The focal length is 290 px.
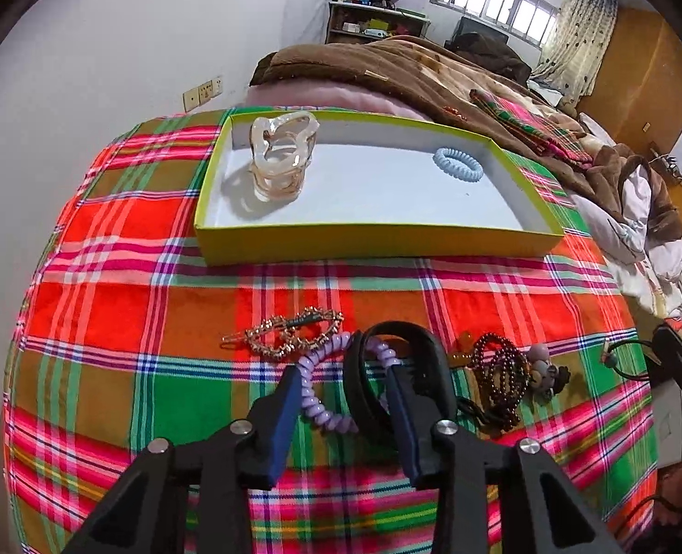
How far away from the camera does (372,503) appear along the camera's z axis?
10.1cm

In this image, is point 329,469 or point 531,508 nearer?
point 531,508

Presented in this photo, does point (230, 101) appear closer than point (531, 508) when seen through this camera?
No

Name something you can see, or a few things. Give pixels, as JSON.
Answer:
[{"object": "shelf clutter", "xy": [369, 0]}, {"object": "black bangle", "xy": [391, 332]}, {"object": "lilac coil hair tie", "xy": [320, 374]}]

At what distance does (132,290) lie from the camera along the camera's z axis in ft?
0.456

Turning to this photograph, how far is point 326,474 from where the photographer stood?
4.22 inches

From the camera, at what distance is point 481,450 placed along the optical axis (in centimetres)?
6.2

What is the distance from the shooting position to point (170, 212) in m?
0.180

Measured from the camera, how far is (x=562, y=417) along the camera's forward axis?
0.132m

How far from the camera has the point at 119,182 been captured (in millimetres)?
192

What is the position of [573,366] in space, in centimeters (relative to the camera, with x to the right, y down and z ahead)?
(17.8, 6.4, 15.6)

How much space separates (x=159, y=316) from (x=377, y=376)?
0.124 m

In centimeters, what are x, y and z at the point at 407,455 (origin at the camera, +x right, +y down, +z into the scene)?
(2.0, 5.3, 7.2)

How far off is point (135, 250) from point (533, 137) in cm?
73.7

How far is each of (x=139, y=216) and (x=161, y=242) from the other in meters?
0.041

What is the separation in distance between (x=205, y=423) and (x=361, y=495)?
0.266 feet

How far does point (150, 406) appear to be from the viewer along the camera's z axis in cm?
10.9

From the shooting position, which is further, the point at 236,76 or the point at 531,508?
the point at 236,76
